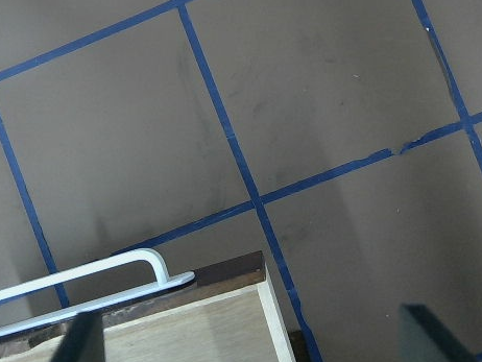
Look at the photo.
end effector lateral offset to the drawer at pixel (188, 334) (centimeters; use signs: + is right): -3
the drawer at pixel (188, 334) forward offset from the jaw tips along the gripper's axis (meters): 0.24
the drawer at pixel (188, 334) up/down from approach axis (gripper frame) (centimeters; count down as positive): 13
